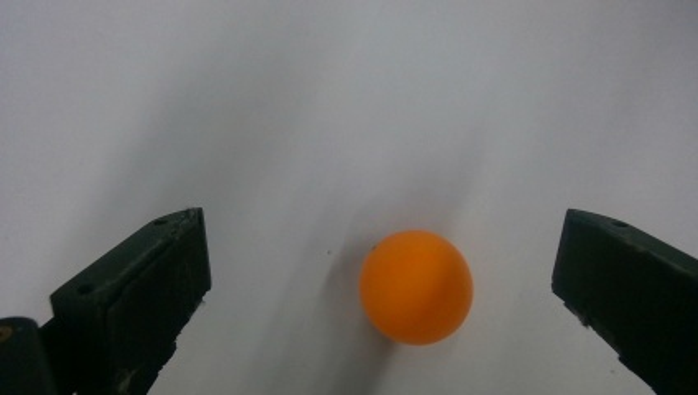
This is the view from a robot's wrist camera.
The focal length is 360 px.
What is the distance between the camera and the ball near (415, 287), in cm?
11.6cm.
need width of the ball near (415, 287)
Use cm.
3.8cm.
